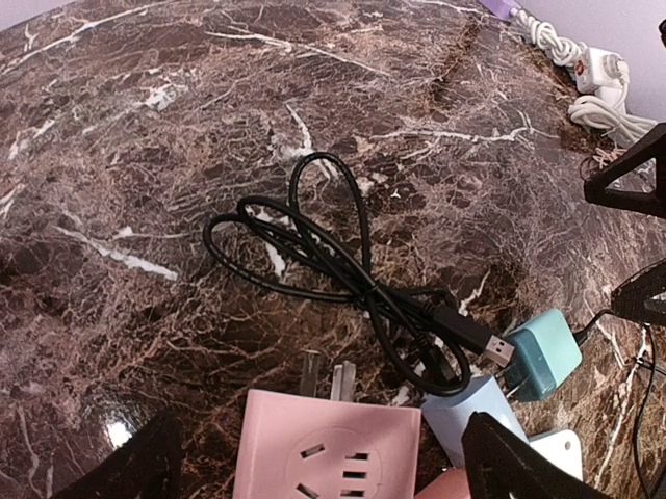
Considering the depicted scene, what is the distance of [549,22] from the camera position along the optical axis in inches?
21.65

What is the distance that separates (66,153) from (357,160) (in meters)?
0.20

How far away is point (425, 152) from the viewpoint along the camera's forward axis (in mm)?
247

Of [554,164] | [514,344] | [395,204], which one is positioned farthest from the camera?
[554,164]

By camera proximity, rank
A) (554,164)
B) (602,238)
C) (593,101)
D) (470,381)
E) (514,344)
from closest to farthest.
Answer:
(470,381) < (514,344) < (602,238) < (554,164) < (593,101)

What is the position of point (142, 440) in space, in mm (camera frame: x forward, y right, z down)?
(71, -44, 46)

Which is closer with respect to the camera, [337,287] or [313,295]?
[313,295]

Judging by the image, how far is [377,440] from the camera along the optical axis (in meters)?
0.11

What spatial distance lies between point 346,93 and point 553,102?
0.28 m

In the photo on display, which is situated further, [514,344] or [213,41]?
[213,41]

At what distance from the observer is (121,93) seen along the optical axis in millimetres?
219

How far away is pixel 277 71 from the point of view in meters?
0.26

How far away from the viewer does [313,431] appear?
103 millimetres

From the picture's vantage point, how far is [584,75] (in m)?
0.36

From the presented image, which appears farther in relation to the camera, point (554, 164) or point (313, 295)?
point (554, 164)

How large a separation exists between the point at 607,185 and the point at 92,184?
1.087 feet

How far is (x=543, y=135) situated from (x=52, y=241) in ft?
1.37

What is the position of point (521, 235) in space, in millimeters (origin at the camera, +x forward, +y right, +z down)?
(233, 144, -11)

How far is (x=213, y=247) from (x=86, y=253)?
0.07 m

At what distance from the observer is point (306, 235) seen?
18.7 cm

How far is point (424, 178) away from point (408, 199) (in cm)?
2.5

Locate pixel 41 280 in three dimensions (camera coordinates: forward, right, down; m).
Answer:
(0.153, -0.155, 0.016)

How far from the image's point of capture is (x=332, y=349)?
0.17m
